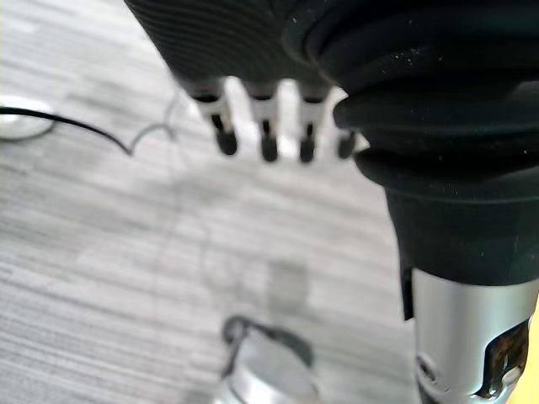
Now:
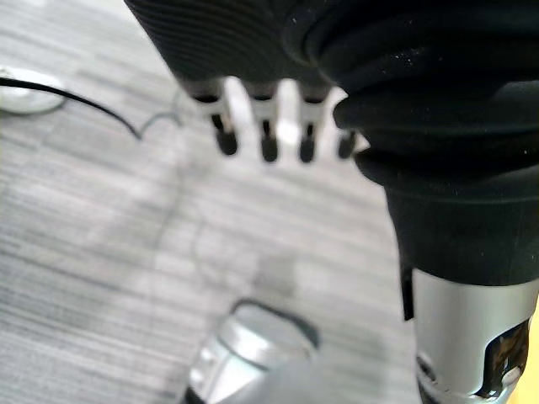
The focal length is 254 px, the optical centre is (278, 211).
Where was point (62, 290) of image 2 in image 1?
[53, 314]
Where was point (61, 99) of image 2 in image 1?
[50, 123]
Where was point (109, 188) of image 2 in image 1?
[99, 208]
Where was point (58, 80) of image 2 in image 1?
[48, 104]
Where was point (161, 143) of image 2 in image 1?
[150, 161]
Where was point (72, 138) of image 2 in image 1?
[62, 161]
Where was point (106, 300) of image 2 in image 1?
[98, 323]
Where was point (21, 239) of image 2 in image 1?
[13, 264]
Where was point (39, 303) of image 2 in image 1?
[31, 328]
